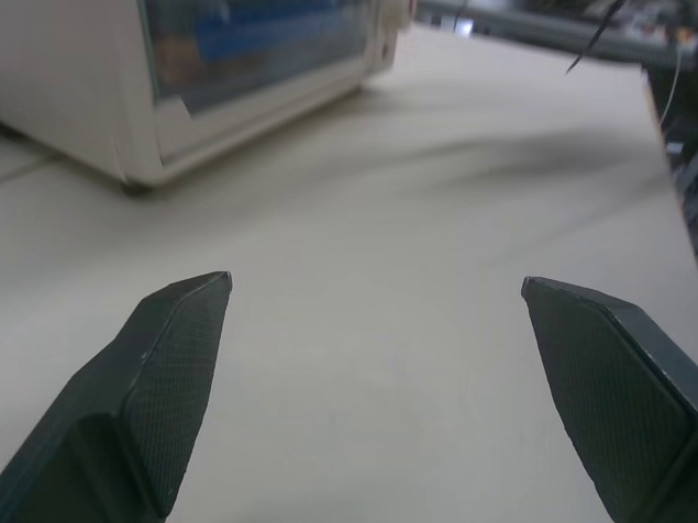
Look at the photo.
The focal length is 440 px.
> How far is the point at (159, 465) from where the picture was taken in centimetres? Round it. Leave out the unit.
6
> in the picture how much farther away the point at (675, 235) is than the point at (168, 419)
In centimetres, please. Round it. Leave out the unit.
20
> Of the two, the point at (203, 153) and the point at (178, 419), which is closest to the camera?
point at (178, 419)
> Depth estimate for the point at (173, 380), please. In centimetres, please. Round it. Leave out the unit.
7
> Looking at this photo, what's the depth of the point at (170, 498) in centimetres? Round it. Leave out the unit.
7
